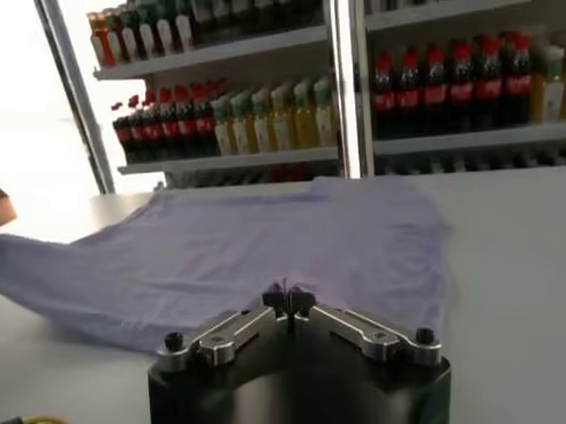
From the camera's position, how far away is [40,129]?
7.695ft

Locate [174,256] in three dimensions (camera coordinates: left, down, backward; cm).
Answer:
(15.7, 6.4, -55.1)

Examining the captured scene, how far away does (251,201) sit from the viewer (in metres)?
0.693

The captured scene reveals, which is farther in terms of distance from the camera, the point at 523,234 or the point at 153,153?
the point at 153,153

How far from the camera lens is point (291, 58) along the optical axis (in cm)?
147.4

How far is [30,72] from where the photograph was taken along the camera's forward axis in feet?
7.192

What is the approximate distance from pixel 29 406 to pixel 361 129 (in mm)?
1036

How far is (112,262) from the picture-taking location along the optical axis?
556 mm

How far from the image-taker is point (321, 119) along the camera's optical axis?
47.99 inches

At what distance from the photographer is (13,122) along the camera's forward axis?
2.387 m

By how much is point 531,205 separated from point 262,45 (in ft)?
3.041

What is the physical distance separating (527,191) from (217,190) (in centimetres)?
54.6

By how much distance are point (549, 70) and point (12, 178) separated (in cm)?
301.8

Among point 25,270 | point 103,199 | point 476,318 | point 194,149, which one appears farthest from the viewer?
point 194,149

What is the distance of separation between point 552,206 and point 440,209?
0.137m

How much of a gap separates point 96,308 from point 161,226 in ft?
0.794

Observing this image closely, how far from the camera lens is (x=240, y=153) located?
1.346 metres

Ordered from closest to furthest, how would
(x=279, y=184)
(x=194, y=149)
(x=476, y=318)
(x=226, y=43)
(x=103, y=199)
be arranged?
(x=476, y=318) < (x=279, y=184) < (x=103, y=199) < (x=226, y=43) < (x=194, y=149)

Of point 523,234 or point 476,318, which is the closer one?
point 476,318

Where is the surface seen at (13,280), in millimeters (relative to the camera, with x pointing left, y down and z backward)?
(315, 80, -437)

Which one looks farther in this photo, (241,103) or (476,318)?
(241,103)

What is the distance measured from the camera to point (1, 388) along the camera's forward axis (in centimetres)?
36.2

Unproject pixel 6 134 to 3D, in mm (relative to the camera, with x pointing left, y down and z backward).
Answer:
(1799, -505, -2443)
